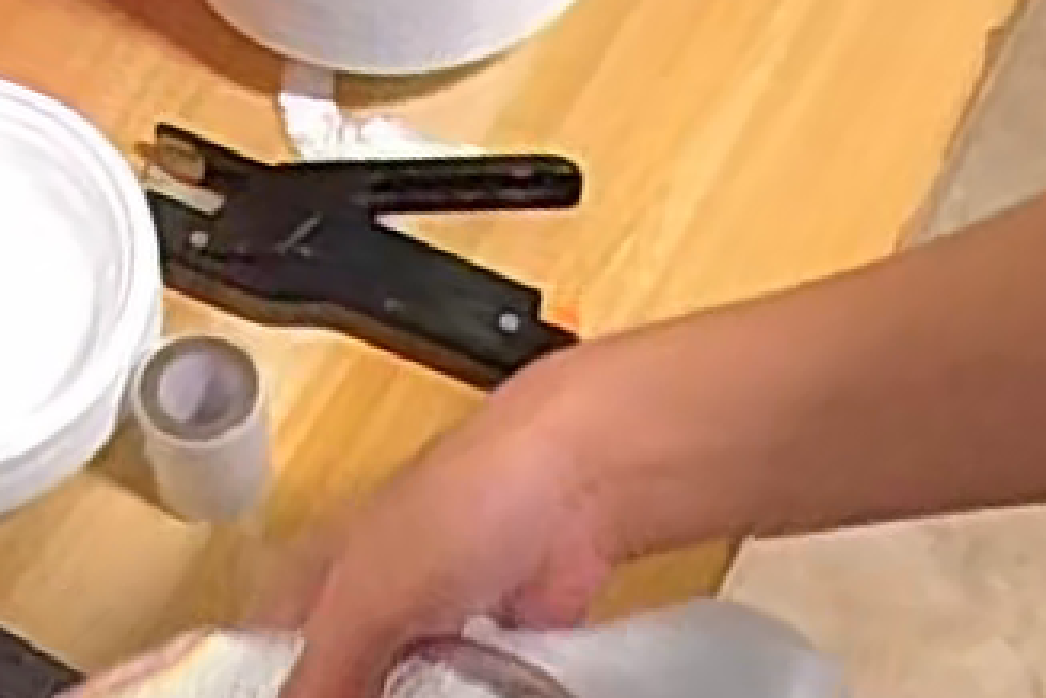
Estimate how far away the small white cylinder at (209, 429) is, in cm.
68.9
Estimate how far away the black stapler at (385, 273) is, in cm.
74.5
